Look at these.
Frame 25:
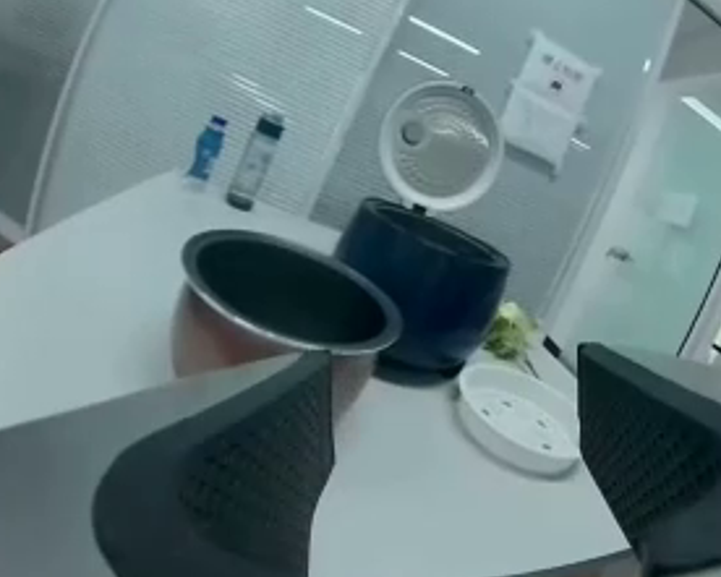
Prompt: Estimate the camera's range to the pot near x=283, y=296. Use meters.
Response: 0.53 metres.

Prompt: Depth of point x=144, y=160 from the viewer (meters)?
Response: 1.44 metres.

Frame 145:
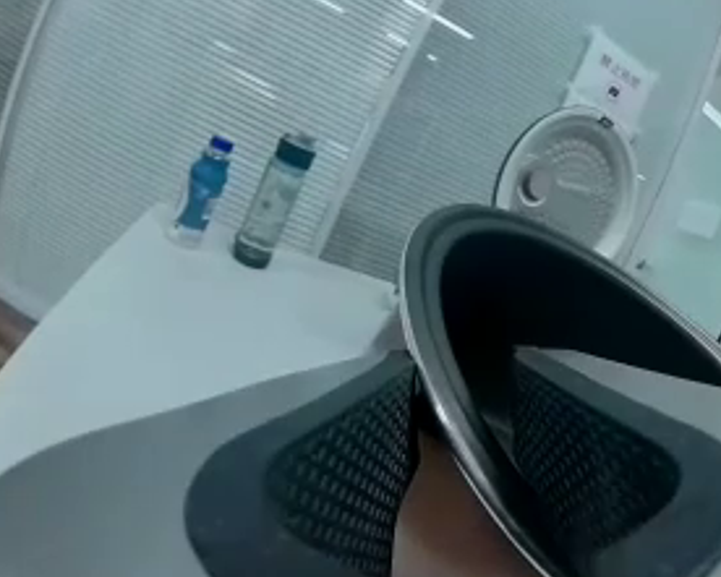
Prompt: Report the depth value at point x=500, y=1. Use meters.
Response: 0.93 metres.

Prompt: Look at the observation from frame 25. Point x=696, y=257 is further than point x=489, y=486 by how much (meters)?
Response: 1.28 metres.

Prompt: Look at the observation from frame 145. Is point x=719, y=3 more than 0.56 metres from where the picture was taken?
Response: Yes.

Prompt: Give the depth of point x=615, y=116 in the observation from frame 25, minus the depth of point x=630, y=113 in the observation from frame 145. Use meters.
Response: 0.24 metres.

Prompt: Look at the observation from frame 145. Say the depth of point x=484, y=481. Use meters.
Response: 0.10 metres.

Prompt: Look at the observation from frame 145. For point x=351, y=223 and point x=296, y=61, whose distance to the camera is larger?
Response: Point x=351, y=223.

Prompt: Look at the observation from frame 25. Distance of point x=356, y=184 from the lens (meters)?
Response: 1.45 metres.

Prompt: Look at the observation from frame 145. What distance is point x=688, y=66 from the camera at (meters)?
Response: 1.00 metres.

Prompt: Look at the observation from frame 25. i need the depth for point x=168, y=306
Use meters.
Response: 0.54 metres.

